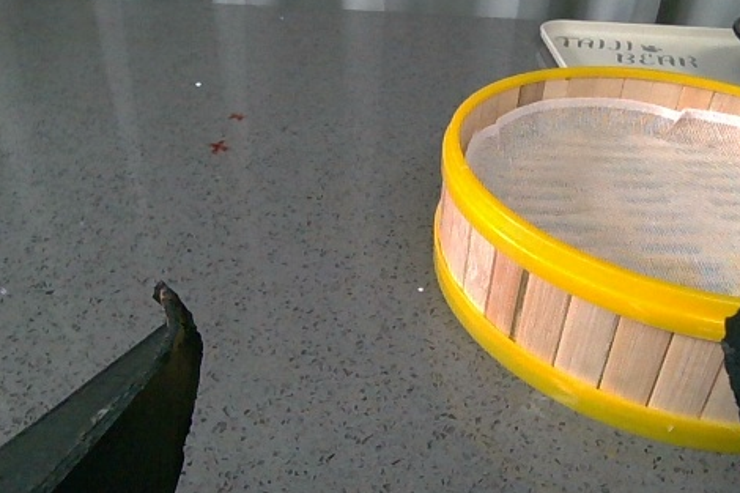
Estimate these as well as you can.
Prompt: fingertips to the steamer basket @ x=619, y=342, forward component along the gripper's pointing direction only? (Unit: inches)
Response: It's 3 inches.

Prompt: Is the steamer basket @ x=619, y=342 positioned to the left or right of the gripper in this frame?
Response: Pretty sure it's right.

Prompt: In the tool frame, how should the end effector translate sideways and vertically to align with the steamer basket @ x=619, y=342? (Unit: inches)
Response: Shift 3 inches to the right and 3 inches down.

